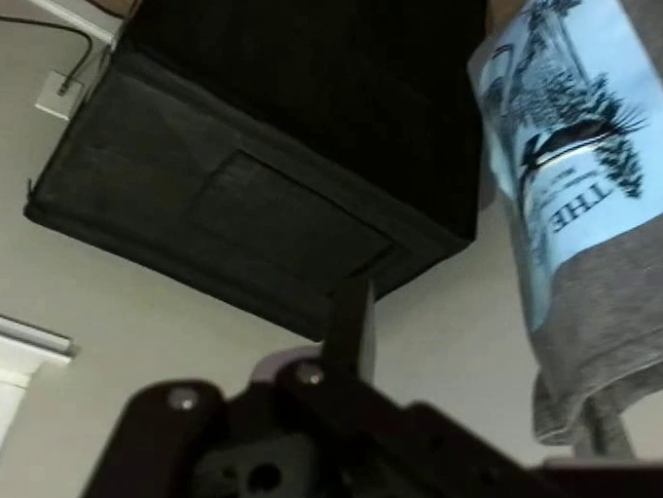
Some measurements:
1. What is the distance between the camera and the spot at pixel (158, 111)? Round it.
110 cm
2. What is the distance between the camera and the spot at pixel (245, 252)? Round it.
137 cm
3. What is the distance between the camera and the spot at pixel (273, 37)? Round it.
113 cm
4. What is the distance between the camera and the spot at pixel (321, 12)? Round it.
122 cm
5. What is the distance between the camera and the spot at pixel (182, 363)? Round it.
152 cm
